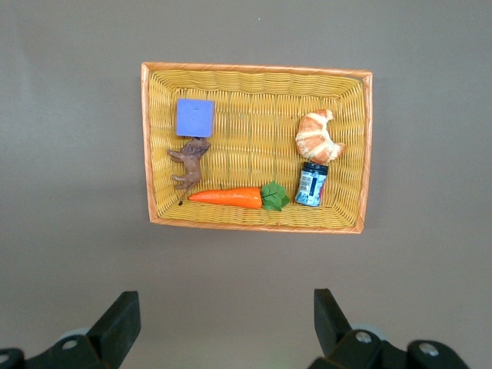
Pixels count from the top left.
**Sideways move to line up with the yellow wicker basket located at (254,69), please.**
Around 2.5 cm to the right.

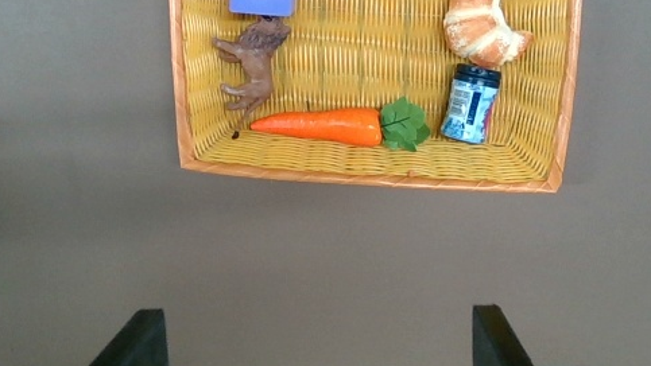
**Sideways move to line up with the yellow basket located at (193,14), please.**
Around 14.8 cm to the left.

